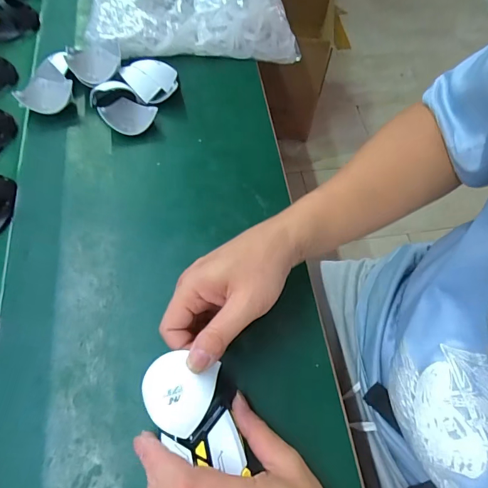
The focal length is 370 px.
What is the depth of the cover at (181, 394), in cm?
28.3
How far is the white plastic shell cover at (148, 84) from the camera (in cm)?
47.9
